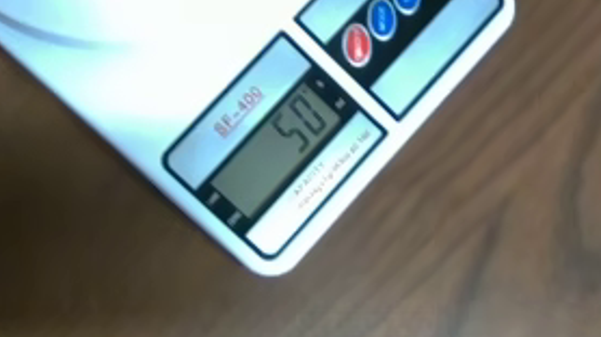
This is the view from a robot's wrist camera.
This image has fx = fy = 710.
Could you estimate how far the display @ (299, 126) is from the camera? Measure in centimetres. 26.2 cm
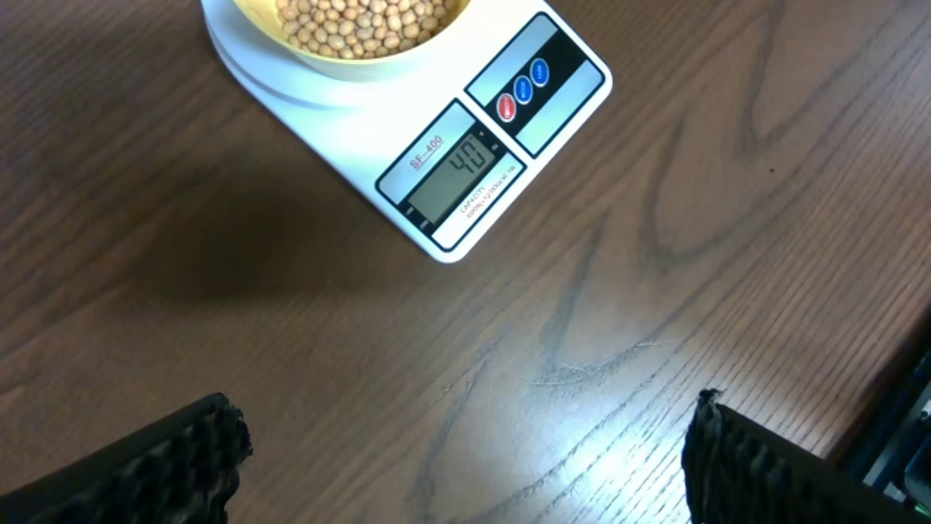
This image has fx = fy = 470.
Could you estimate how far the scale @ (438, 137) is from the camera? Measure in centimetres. 26.0 cm
